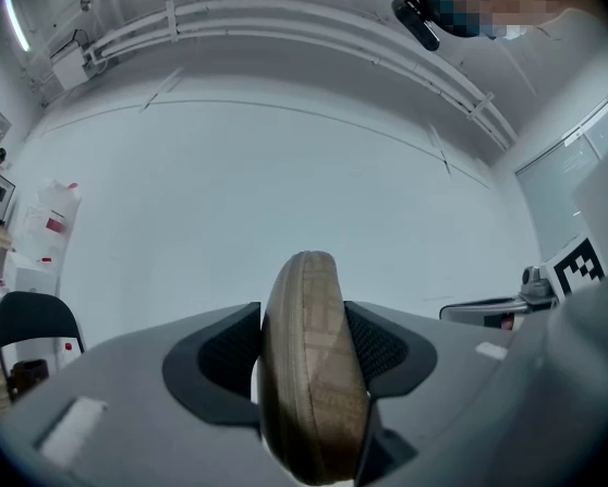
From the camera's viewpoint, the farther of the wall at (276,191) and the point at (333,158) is the point at (333,158).
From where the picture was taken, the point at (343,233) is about 704 mm away.
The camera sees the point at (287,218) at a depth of 667 mm.
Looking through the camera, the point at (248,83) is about 862 mm away.
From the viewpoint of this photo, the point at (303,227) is 673 mm away.
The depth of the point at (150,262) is 509 mm.
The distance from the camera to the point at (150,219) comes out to 540 mm.
